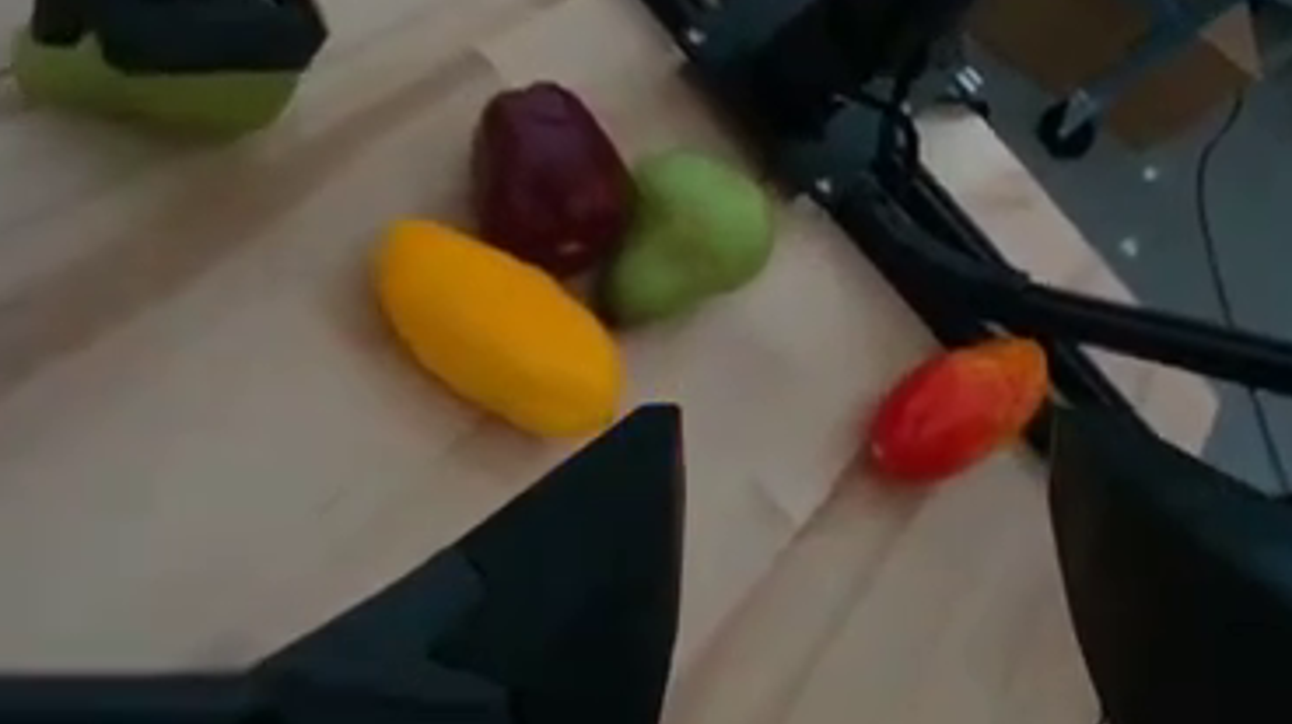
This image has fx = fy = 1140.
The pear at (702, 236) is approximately 6.1 centimeters in width.
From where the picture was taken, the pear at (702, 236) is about 50.9 centimeters away.
